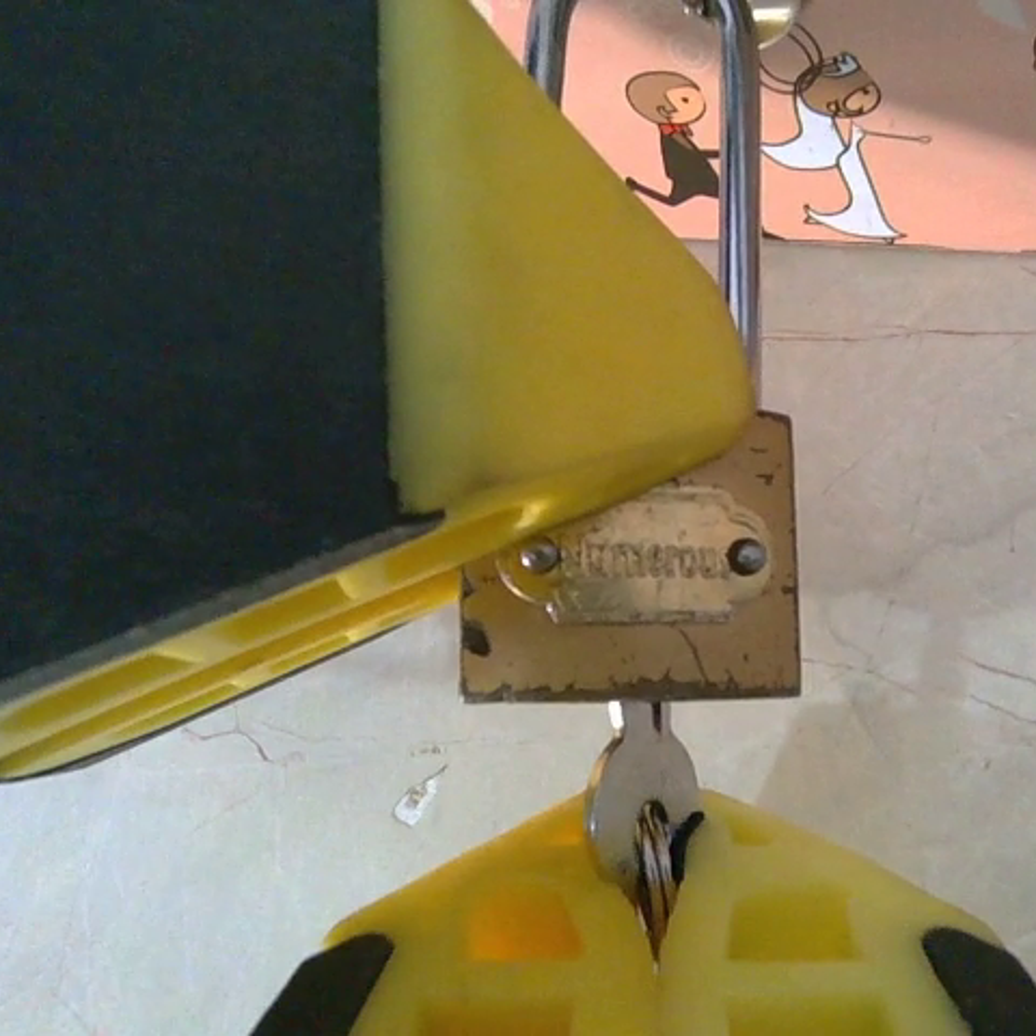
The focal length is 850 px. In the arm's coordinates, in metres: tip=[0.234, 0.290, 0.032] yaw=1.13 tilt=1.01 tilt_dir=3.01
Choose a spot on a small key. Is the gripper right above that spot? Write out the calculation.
Small key: pixel (642, 799)
Going straight down, the gripper lands at: (655, 840)
Gap right in the picture ~ 0.006 m
Gap up in the picture ~ 0.002 m
Picture right, in the arm's axes = (cos(yaw), sin(yaw)) = (cos(1.13), sin(1.13)) = (0.427, 0.904)
Picture up, in the arm's axes = (-sin(yaw), cos(yaw)) = (-0.904, 0.427)
Move = gap right * picture right + gap up * picture up = 0.006 * (0.427, 0.904) + 0.002 * (-0.904, 0.427) = (0.001, 0.006) m
Target = tip + move = (0.234, 0.290) + (0.001, 0.006) = (0.235, 0.296) m
Distance to move = sqrt(0.001**2 + 0.006**2) = 0.006 m
Lined up (within 0.02 m)? 0.006 < 0.02, so yes
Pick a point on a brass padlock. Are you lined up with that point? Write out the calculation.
Brass padlock: pixel (631, 594)
Going straight down, the gripper lands at: (655, 840)
Gap right in the picture ~ 0.014 m, ignoring height (the point only appears left of the landing spot because of the viewpoint)
Gap up in the picture ~ 0.014 m
Picture right, in the arm's axes = (cos(yaw), sin(yaw)) = (cos(1.13), sin(1.13)) = (0.427, 0.904)
Picture up, in the arm's axes = (-sin(yaw), cos(yaw)) = (-0.904, 0.427)
Move = gap right * picture right + gap up * picture up = 0.014 * (0.427, 0.904) + 0.014 * (-0.904, 0.427) = (-0.007, 0.019) m
Target = tip + move = (0.234, 0.290) + (-0.007, 0.019) = (0.227, 0.309) m
Distance to move = sqrt((-0.007)**2 + 0.019**2) = 0.02025 m
Lined up (within 0.02 m)? 0.02025 >= 0.02, so no
